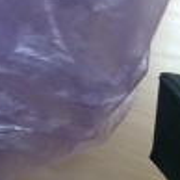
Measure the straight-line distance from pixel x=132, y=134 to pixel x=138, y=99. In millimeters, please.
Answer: ~25 millimeters
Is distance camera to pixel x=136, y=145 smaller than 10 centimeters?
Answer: No
